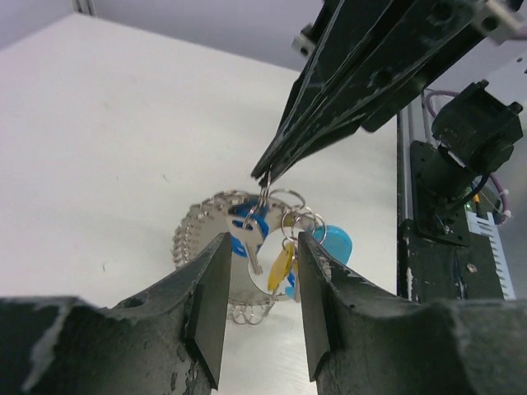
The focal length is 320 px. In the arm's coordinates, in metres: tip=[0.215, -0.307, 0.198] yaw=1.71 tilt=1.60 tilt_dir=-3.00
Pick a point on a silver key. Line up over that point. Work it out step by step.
Silver key: pixel (249, 236)
Going straight down, the gripper lands at: (242, 354)
Error right in the image ≈ -0.004 m
Error up in the image ≈ 0.023 m
Image right, in the arm's axes = (cos(yaw), sin(yaw)) = (cos(1.71), sin(1.71)) = (-0.139, 0.990)
Image up, in the arm's axes = (-sin(yaw), cos(yaw)) = (-0.990, -0.139)
Move = error right × image right + error up × image up = -0.004 × (-0.139, 0.990) + 0.023 × (-0.990, -0.139) = (-0.022, -0.007) m
Target = tip + move = (0.215, -0.307) + (-0.022, -0.007) = (0.193, -0.314) m
Length of the move = √((-0.022)² + (-0.007)²) = 0.023 m
Lined up before the move (within 0.02 m)? 0.023 ≥ 0.02, so no
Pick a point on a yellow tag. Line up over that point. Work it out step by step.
Yellow tag: pixel (281, 269)
Going straight down, the gripper lands at: (242, 354)
Error right in the image ≈ 0.017 m
Error up in the image ≈ 0.016 m
Image right, in the arm's axes = (cos(yaw), sin(yaw)) = (cos(1.71), sin(1.71)) = (-0.139, 0.990)
Image up, in the arm's axes = (-sin(yaw), cos(yaw)) = (-0.990, -0.139)
Move = error right × image right + error up × image up = 0.017 × (-0.139, 0.990) + 0.016 × (-0.990, -0.139) = (-0.018, 0.015) m
Target = tip + move = (0.215, -0.307) + (-0.018, 0.015) = (0.197, -0.292) m
Length of the move = √((-0.018)² + 0.015²) = 0.023 m
Lined up before the move (within 0.02 m)? 0.023 ≥ 0.02, so no
